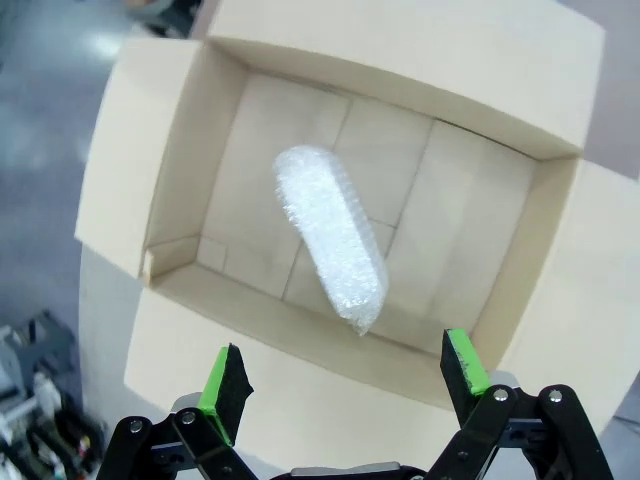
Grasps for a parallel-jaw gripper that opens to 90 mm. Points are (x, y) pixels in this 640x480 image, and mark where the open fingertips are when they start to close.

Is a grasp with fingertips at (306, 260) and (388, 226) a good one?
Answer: Yes

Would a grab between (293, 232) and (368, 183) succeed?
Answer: Yes

